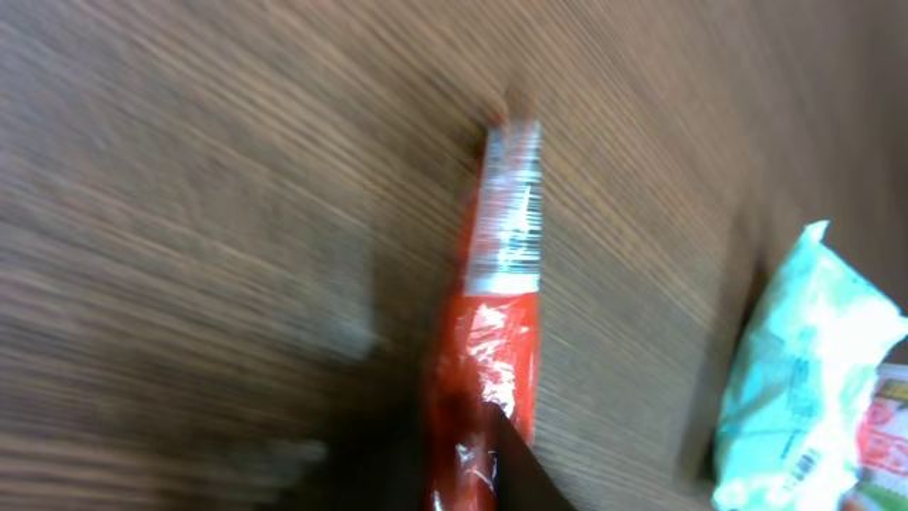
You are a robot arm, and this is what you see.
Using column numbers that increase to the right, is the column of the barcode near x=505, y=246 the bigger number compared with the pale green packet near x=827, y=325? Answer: no
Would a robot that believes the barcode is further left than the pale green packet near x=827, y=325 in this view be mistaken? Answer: no
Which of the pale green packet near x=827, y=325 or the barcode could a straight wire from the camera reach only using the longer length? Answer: the pale green packet
